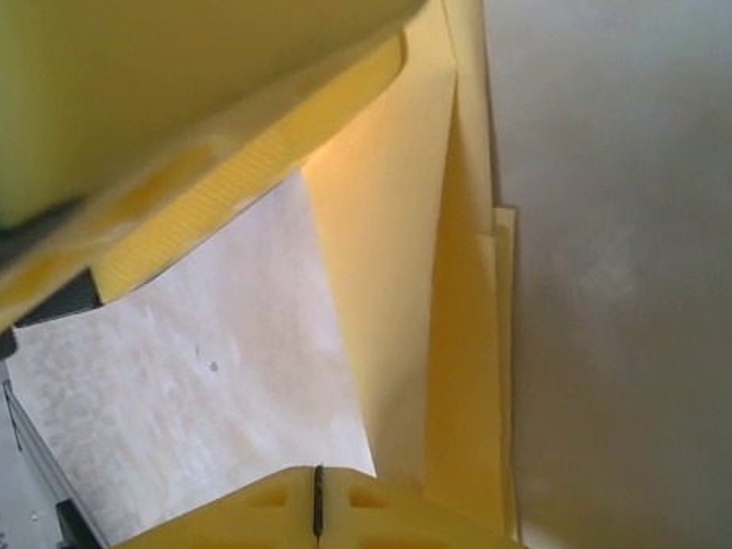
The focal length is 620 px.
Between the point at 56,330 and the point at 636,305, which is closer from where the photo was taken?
the point at 636,305

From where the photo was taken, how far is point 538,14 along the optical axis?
0.074 metres

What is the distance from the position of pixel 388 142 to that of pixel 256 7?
63mm

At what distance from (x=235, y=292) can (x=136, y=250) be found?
5.5 centimetres

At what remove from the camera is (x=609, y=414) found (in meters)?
0.080

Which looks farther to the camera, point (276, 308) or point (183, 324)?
point (183, 324)

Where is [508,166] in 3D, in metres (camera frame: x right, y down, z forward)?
(0.018, -0.014, 0.082)

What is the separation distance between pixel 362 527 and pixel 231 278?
9.0 centimetres

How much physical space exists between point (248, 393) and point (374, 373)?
0.056m

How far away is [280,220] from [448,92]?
5.3cm

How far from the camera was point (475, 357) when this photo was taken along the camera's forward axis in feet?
0.309

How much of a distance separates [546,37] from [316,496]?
6.3 centimetres

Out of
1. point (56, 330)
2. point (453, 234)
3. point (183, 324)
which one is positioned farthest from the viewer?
point (56, 330)

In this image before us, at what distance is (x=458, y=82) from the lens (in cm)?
8.4

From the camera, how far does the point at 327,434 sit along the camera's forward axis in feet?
0.439

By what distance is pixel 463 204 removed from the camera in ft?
0.291

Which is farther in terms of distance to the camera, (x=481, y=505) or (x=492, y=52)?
(x=481, y=505)

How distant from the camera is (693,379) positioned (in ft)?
0.233

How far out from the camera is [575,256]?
78 mm

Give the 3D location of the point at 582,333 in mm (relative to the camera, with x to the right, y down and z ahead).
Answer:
(27, 7, 80)

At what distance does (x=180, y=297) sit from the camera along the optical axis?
0.178 m

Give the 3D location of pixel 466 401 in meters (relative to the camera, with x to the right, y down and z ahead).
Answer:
(0.015, 0.020, 0.098)

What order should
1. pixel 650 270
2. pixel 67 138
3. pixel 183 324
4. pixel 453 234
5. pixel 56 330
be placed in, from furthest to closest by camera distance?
1. pixel 56 330
2. pixel 183 324
3. pixel 453 234
4. pixel 650 270
5. pixel 67 138
